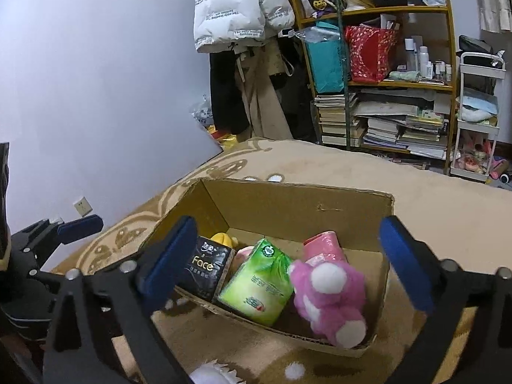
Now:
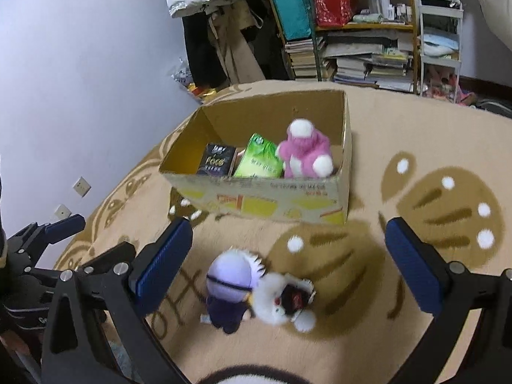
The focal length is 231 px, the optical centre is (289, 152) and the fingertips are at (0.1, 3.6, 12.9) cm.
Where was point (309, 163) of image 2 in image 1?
[331, 326]
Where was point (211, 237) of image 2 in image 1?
[196, 335]
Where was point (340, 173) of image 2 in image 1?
[372, 340]
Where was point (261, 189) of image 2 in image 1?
[259, 329]
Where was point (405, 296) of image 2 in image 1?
out of view
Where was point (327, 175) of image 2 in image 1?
[354, 346]
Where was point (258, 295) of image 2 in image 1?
out of view
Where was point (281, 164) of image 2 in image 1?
[292, 288]
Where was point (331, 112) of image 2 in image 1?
[368, 218]
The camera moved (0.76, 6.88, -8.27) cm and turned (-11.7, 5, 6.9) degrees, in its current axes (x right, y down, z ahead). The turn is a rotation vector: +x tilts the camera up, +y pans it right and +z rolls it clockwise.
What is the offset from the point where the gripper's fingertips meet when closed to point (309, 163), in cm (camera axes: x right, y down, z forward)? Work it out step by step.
Match in image 1: (331, 326)
Lens distortion: too large to triangulate
Depth: about 21.2 cm
Right of the camera = (x - centre x) * depth / focal length = (309 - 289) * 21.2 / 231 = 1.8 cm
Down from the camera = (y - centre y) * depth / focal length = (163 - 152) * 21.2 / 231 = 1.0 cm
From the fingertips = (right, down, depth) - fingertips = (1.8, 1.0, 21.2) - (0.1, 3.6, 12.9) = (1.7, -2.6, 8.3) cm
Is that point where the fingertips would close? no
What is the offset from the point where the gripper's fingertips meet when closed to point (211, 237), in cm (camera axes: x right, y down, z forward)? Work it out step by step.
Match in image 1: (196, 335)
Lens distortion: too large to triangulate
Depth: about 31.6 cm
Right of the camera: about -11.7 cm
Down from the camera: about 12.8 cm
From the fingertips = (right, down, depth) - fingertips = (-11.7, 12.8, 31.6) - (0.1, 3.6, 12.9) = (-11.8, 9.2, 18.7) cm
Is that point where the fingertips would close? no
